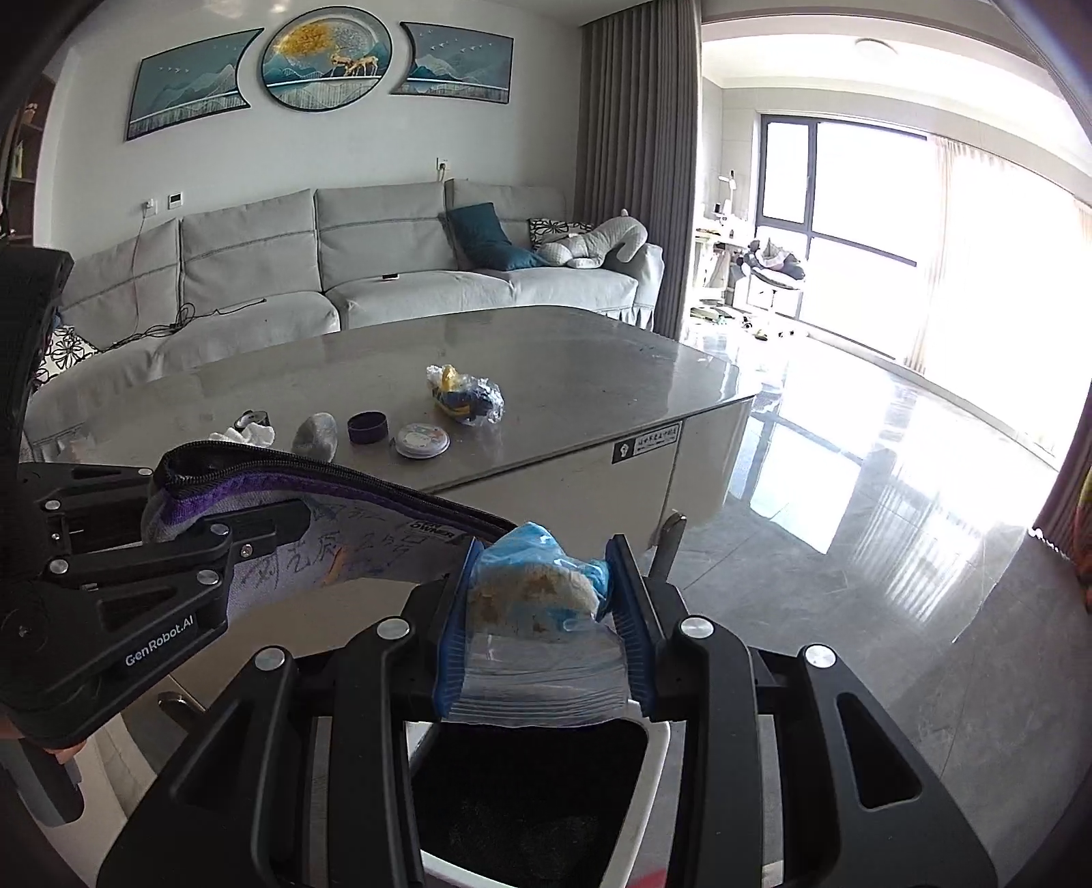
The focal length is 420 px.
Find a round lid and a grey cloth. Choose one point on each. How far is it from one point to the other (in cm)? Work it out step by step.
Round lid: pixel (418, 442), depth ≈ 40.0 cm
Grey cloth: pixel (639, 93), depth ≈ 189.2 cm
Offset across the image ≈ 235.6 cm
Depth offset = 189.2 − 40.0 = 149.2 cm
Straight-line distance = √(offset across the image² + depth offset²) = √(235.6² + 149.2²) = 278.9 cm
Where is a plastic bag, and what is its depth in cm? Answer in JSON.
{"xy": [468, 399], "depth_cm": 43.4}
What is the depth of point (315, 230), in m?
1.65
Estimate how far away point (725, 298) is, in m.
3.60
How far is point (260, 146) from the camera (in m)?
1.38
